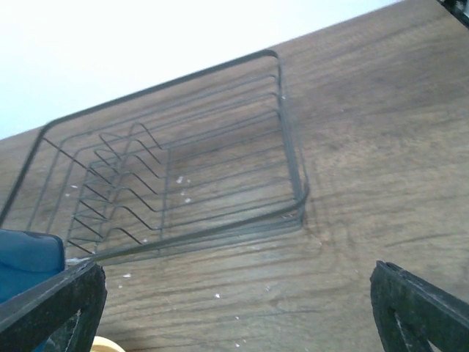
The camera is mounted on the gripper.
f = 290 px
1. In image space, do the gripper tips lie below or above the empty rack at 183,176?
In the 2D image, the gripper tips are below the empty rack at 183,176.
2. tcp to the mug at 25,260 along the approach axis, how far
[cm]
About 5.3 centimeters along the axis.
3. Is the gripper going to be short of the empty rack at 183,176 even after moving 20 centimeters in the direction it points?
yes
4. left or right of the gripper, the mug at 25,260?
Left.
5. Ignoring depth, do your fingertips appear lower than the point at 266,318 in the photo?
No.
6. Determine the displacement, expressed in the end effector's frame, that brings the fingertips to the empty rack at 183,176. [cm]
It's 8.8 centimeters left, 12.9 centimeters down and 35.4 centimeters forward in the gripper's frame.
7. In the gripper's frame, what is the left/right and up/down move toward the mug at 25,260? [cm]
The in-plane displacement from the gripper axis to the mug at 25,260 amounts to 12.1 centimeters left and 4.1 centimeters down.
